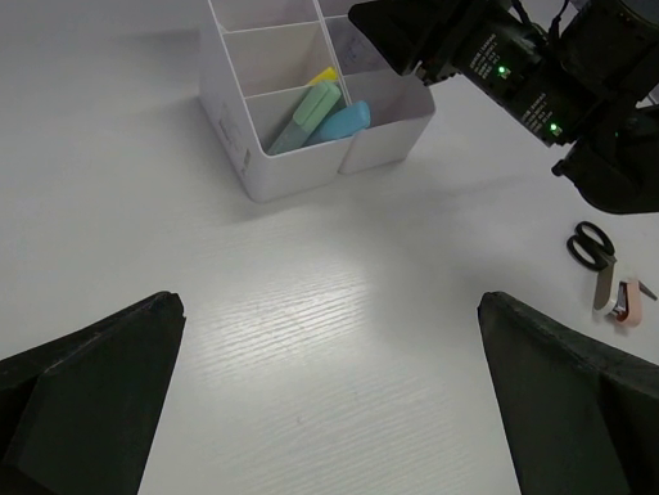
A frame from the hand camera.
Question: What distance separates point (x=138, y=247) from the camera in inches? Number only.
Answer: 16.5

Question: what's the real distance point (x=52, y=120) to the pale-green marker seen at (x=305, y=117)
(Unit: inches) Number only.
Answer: 9.0

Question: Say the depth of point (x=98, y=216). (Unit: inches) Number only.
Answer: 16.7

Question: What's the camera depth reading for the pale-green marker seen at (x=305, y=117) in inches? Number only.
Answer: 17.0

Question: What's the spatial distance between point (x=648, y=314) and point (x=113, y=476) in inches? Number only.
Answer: 22.4

